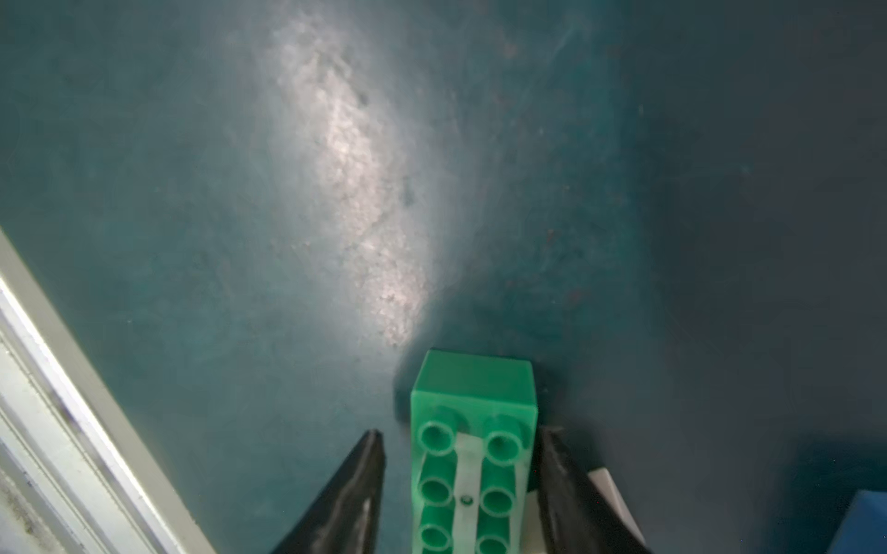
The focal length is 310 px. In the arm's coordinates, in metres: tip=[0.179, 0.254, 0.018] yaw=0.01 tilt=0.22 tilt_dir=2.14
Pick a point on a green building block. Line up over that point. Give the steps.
Green building block: pixel (472, 400)
Spot straight below the gripper: (447, 452)
Gap right in the picture ≈ 0.008 m
Gap up in the picture ≈ 0.024 m
Picture right, in the arm's axes = (cos(yaw), sin(yaw)) = (cos(0.01), sin(0.01)) = (1.000, 0.010)
Picture up, in the arm's axes = (-sin(yaw), cos(yaw)) = (-0.010, 1.000)
Move = gap right × picture right + gap up × picture up = 0.008 × (1.000, 0.010) + 0.024 × (-0.010, 1.000) = (0.008, 0.024) m
Target = tip + move = (0.179, 0.254) + (0.008, 0.024) = (0.187, 0.278) m
Distance to move = √(0.008² + 0.024²) = 0.025 m
Lined up to begin with (within 0.02 m)? 0.025 ≥ 0.02, so no
